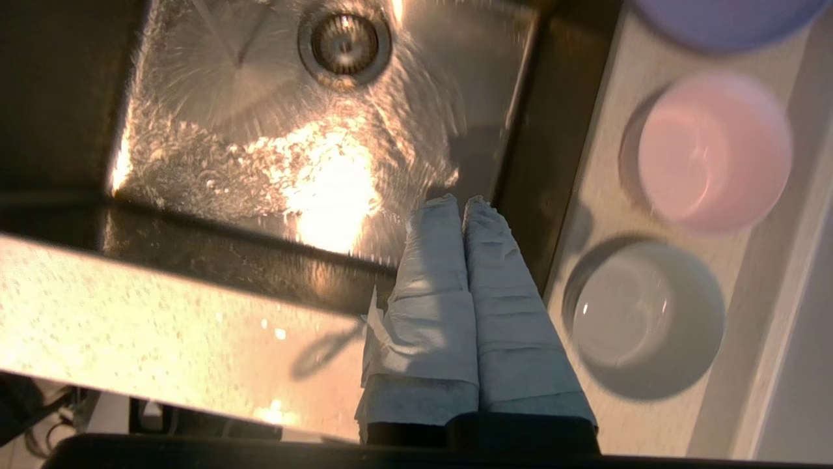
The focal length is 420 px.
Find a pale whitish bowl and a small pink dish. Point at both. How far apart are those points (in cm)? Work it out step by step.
Pale whitish bowl: at (643, 320), depth ≈ 36.4 cm
Small pink dish: at (712, 150), depth ≈ 34.3 cm
Gap across the image ≈ 15.2 cm
Depth gap = 36.4 - 34.3 = 2.1 cm
Straight-line distance = √(gap across the image² + depth gap²) = √(15.2² + 2.1²) = 15.3 cm
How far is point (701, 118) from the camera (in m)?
0.33
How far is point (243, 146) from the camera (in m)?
0.54
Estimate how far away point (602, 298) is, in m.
0.36
